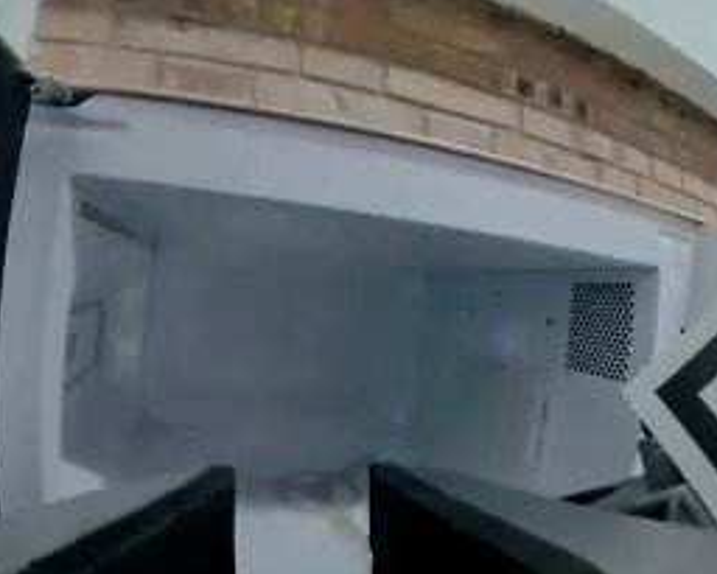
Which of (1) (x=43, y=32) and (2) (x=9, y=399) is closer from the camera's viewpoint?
(2) (x=9, y=399)

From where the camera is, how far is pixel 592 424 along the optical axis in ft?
0.790

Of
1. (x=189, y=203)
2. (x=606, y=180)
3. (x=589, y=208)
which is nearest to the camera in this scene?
(x=189, y=203)

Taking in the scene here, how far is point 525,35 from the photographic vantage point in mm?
638

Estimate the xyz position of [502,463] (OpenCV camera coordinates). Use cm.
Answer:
(11.1, 13.4, 30.8)

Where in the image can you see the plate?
(317, 525)

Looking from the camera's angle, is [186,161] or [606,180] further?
[606,180]

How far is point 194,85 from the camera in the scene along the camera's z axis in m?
0.459

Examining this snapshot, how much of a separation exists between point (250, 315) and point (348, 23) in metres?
0.425

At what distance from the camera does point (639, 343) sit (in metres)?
0.217

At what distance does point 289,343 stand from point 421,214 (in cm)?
29.0

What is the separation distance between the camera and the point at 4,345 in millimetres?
107

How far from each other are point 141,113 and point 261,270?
28.7cm

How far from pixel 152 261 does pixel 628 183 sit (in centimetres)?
80.8

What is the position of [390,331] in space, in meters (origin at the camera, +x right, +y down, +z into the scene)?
(0.034, 0.048, 0.450)

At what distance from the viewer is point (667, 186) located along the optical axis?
0.778 meters

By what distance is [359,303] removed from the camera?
43.9 centimetres

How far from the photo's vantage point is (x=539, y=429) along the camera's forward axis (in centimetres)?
28.2
